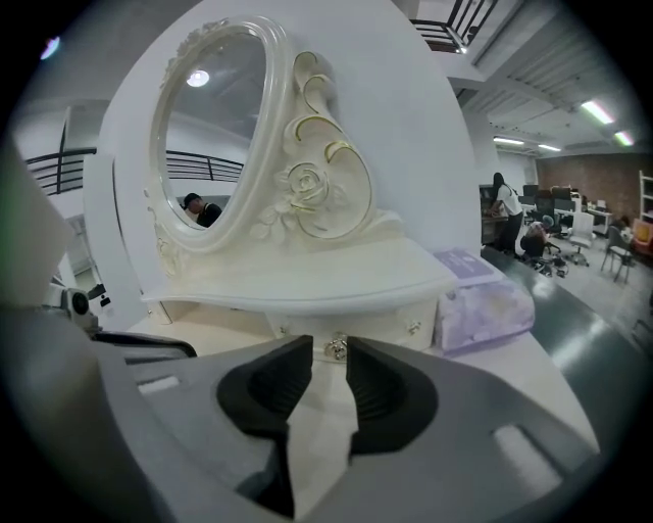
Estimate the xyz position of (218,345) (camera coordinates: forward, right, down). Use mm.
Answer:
(211, -184, 141)

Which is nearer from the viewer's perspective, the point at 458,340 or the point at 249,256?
the point at 458,340

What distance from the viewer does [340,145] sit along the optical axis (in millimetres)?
176

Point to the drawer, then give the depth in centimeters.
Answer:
(383,330), 13.2 centimeters

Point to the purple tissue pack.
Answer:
(485, 301)

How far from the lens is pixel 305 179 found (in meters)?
0.19

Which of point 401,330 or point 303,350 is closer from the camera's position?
point 303,350

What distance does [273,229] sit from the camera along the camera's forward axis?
0.816 feet

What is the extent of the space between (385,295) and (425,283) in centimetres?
3.0

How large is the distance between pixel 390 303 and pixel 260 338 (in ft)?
0.69

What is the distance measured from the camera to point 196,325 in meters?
0.28

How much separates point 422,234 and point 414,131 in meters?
0.16

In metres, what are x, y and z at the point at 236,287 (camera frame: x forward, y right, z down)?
(0.173, -0.112, 0.031)

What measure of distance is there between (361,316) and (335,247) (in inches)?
4.94

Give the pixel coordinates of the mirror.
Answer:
(209, 134)

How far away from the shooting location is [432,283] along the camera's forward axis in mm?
92

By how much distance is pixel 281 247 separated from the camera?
0.26 metres

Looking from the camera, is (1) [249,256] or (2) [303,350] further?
(1) [249,256]

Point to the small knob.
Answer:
(336, 350)

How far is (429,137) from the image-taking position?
16.8 centimetres

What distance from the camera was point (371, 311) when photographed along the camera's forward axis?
98 millimetres
